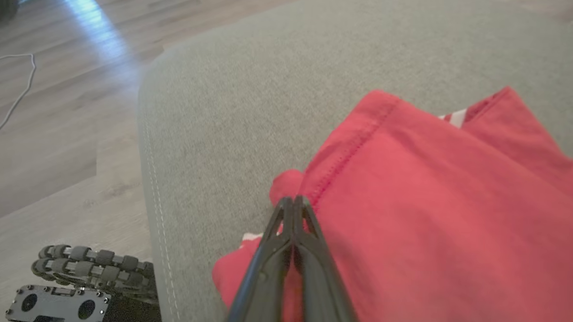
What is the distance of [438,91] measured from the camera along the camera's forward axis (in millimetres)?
179

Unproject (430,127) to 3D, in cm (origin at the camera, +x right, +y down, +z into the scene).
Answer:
(6.9, -1.6, 11.6)

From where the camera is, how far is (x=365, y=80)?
0.202m

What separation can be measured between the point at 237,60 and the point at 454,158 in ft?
0.758

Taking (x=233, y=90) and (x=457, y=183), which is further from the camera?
(x=233, y=90)

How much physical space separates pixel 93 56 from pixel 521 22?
1.636 m

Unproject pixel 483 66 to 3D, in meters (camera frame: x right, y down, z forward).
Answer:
(0.157, -0.075, 0.191)

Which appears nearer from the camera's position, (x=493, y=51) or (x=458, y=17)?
(x=493, y=51)

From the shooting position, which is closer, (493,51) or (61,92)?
(493,51)

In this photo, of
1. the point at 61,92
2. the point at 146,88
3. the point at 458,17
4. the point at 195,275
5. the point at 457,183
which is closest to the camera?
the point at 457,183

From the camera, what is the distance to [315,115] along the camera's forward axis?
18.7 cm

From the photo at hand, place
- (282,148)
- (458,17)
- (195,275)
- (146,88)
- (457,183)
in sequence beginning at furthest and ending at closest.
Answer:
(146,88) → (458,17) → (282,148) → (195,275) → (457,183)

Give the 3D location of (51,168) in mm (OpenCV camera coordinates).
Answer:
(-745, 23, 749)

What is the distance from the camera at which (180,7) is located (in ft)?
5.150

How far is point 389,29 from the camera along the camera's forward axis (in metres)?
0.256

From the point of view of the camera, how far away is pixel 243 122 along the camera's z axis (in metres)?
0.203

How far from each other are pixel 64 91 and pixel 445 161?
1445 mm

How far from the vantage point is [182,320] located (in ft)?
0.414

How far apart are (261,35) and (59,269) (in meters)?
0.410

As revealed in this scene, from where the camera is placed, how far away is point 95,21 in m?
1.626

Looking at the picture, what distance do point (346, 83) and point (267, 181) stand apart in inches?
4.25

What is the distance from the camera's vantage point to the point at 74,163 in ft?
2.462

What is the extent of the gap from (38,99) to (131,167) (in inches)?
30.87
